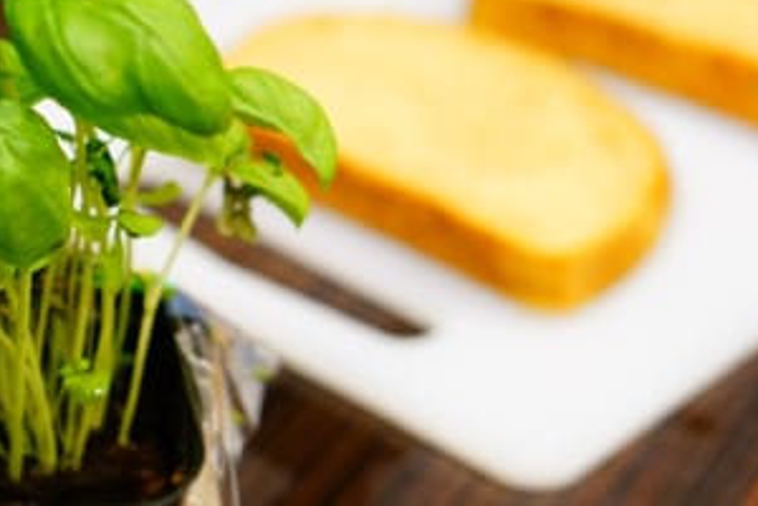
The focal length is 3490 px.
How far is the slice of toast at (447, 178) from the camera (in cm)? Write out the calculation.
Endpoints: (246, 37), (658, 239)
Actual size ~ 15.5 cm
Size in pixels = sqrt((658 - 246)**2 + (239 - 37)**2) = 459 px
Distance from the camera = focal length * actual size / size in pixels = 3490 * 15.5 / 459 = 117.9 cm
